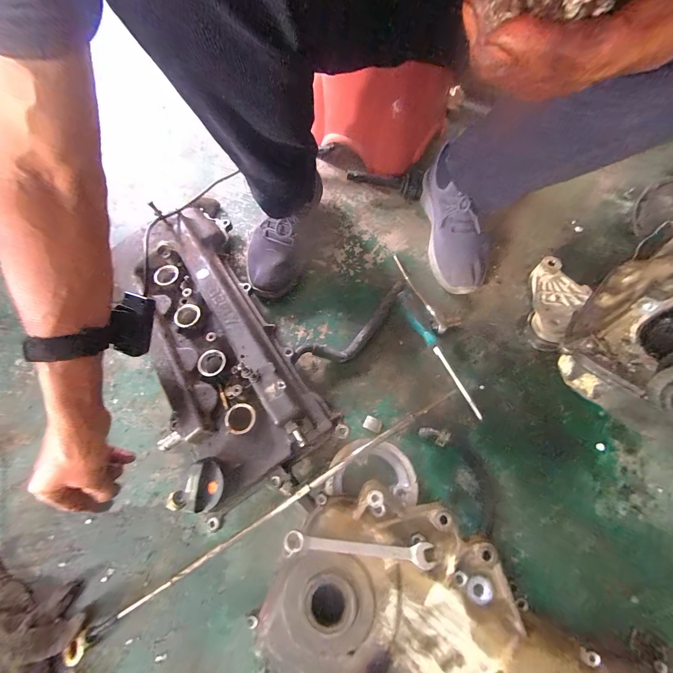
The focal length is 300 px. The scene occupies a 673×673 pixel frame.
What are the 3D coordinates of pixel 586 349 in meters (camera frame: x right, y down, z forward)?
(0.304, 0.016, 0.359)

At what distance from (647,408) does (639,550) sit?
19.4cm

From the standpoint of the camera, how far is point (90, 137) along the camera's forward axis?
0.230m

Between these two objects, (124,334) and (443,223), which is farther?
(443,223)

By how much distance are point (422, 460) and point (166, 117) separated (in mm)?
878

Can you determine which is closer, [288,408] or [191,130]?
[288,408]

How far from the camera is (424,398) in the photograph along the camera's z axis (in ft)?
1.515

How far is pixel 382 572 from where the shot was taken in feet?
1.065

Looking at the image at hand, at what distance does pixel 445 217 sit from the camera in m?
0.493

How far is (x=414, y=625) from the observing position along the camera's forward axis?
317 millimetres

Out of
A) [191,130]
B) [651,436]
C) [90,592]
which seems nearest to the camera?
[90,592]

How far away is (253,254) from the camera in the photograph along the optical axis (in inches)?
19.95

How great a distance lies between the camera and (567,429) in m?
0.444

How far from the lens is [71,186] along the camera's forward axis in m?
0.239

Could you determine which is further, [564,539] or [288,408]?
[564,539]

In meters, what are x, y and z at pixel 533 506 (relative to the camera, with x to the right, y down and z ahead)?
(0.274, 0.236, 0.411)

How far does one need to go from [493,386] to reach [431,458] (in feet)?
0.495

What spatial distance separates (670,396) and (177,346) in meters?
0.557

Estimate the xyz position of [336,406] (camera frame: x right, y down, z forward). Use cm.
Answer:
(0.0, 10.6, 44.7)

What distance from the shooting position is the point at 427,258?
547 mm

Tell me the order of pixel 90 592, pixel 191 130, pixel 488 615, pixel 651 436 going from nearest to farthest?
pixel 488 615, pixel 90 592, pixel 651 436, pixel 191 130

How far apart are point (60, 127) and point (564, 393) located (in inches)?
25.31

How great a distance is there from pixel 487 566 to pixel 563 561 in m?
0.127
